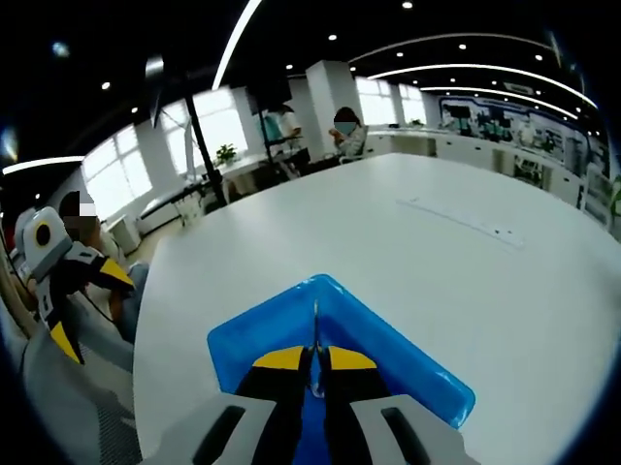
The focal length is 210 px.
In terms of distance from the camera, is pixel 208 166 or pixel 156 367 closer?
pixel 156 367

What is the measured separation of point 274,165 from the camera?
5.777 feet

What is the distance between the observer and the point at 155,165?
2.866 meters

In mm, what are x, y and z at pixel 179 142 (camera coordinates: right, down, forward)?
(-2609, -2051, 2963)

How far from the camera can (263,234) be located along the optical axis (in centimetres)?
40.3

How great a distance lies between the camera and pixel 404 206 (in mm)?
395

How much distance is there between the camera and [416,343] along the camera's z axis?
6.22 inches

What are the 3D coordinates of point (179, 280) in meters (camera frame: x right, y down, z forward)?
(-0.246, 0.060, 0.318)

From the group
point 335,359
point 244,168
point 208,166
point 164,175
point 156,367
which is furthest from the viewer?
point 164,175

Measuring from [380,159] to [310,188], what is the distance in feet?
1.524

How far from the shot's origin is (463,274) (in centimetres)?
21.0

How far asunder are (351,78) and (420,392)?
4765mm

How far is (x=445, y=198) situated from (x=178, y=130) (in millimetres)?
4401

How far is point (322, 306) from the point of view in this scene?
0.636 feet

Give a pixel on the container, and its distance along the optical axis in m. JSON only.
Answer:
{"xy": [398, 363], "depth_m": 0.122}

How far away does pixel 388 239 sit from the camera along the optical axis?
0.306 metres

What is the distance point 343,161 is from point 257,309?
6.507ft

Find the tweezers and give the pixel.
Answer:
[316,341]

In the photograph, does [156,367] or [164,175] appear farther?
[164,175]
